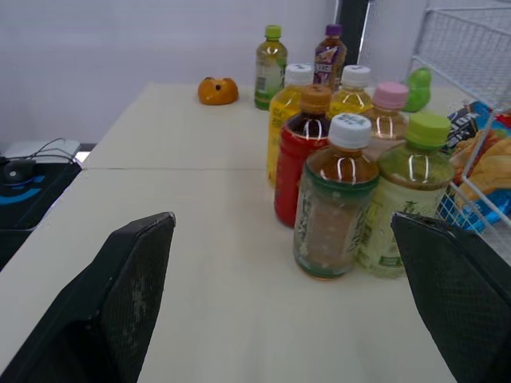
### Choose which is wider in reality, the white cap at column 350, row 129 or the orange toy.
the orange toy

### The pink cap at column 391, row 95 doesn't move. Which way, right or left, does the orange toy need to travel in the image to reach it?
right

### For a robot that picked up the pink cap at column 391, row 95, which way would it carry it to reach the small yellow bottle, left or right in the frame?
left

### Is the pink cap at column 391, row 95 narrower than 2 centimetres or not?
no

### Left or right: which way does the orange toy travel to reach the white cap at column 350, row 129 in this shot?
right

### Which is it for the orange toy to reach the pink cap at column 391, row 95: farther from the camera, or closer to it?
closer

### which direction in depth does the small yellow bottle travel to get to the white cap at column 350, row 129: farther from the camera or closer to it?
closer

